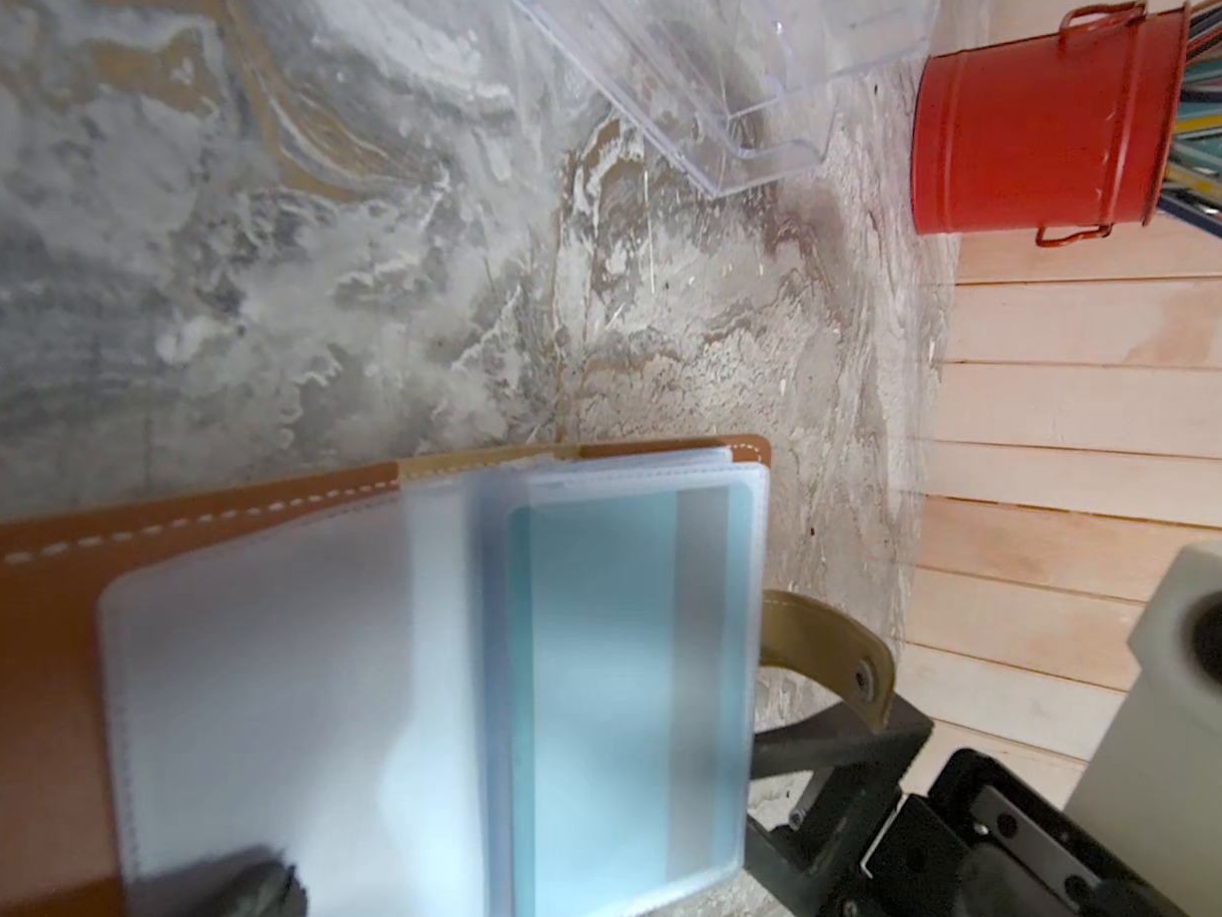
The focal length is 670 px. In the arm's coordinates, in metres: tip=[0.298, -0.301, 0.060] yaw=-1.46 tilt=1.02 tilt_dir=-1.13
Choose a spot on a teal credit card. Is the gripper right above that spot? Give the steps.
Teal credit card: at (599, 709)
Going straight down, the gripper lands at: (417, 799)
Offset right in the picture ≈ 0.033 m
Offset up in the picture ≈ 0.006 m
Picture right, in the arm's axes = (cos(yaw), sin(yaw)) = (cos(-1.46), sin(-1.46)) = (0.111, -0.994)
Picture up, in the arm's axes = (-sin(yaw), cos(yaw)) = (0.994, 0.111)
Move = offset right · picture right + offset up · picture up = 0.033 · (0.111, -0.994) + 0.006 · (0.994, 0.111) = (0.010, -0.032) m
New position = tip + move = (0.298, -0.301) + (0.010, -0.032) = (0.308, -0.333) m
Distance to move = √(0.010² + (-0.032)²) = 0.034 m
Lined up (within 0.02 m)? 0.034 ≥ 0.02, so no
